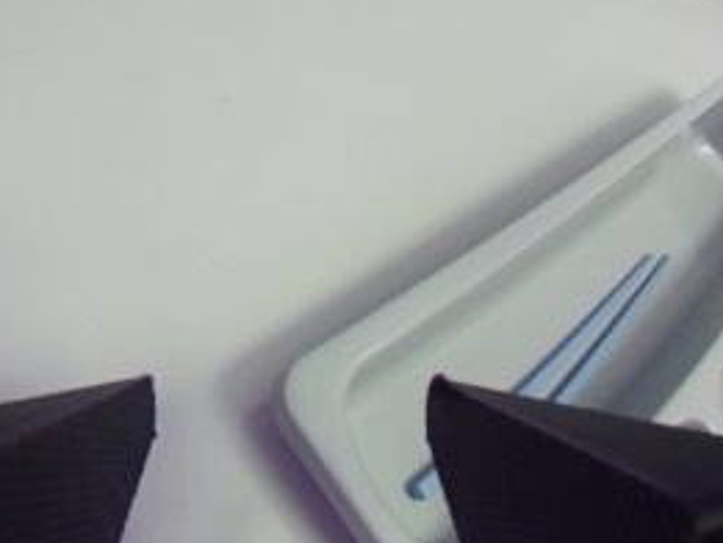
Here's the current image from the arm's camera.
1. I need to know: is pixel (605, 439) over 160 mm from the camera?
a) No b) Yes
a
2. Tell me how far it is between pixel (400, 452) and pixel (513, 297).
a) 40 mm b) 57 mm c) 82 mm d) 119 mm
c
3. In three-dimensional space, how far apart are pixel (120, 447) and pixel (536, 131)?
a) 57 mm b) 124 mm c) 267 mm d) 576 mm
c
4. What distance is there between pixel (314, 286) and pixel (397, 239)?
a) 21 mm b) 42 mm
b
5. Pixel (397, 239) is how far from the camera?
a) 363 mm b) 163 mm c) 541 mm d) 243 mm
d
6. Could you check which is nearer to the camera, pixel (314, 286) or pixel (120, 447)?
a) pixel (314, 286) b) pixel (120, 447)
b
